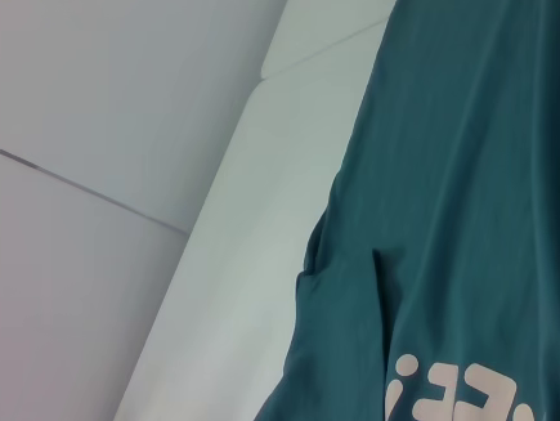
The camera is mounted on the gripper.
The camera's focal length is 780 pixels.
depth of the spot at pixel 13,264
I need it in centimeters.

96.3 cm.

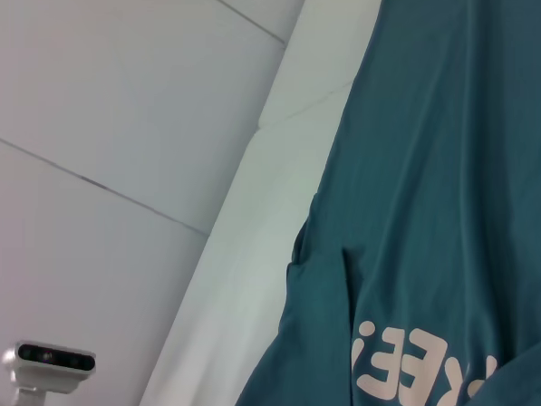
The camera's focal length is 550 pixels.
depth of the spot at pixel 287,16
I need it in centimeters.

110.1 cm.

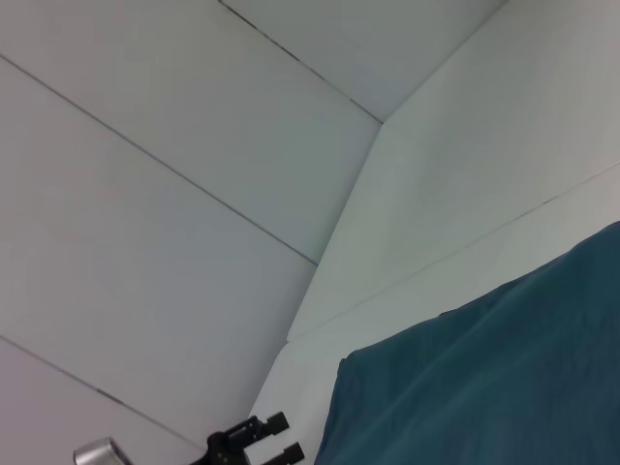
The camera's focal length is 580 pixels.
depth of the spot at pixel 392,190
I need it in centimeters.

101.0 cm.

